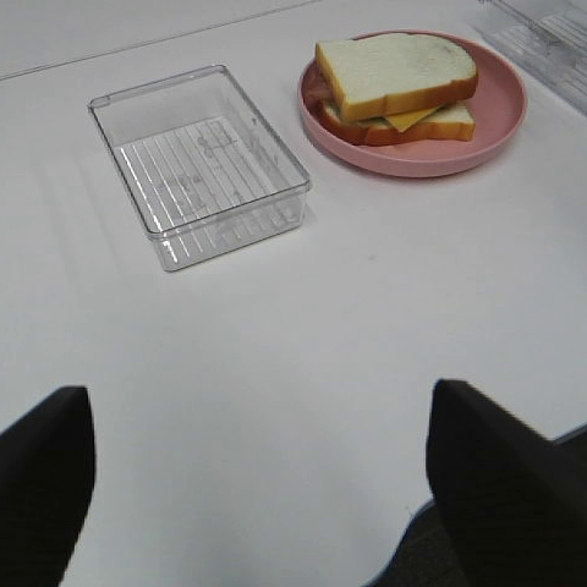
What's the biggest dimension of the bread at pixel (x=391, y=72)?
1: 0.083 meters
2: 0.051 meters
3: 0.031 meters
4: 0.135 meters
4
please estimate depth for the bread at pixel (x=391, y=72)
1: 0.544 meters
2: 1.025 meters
1
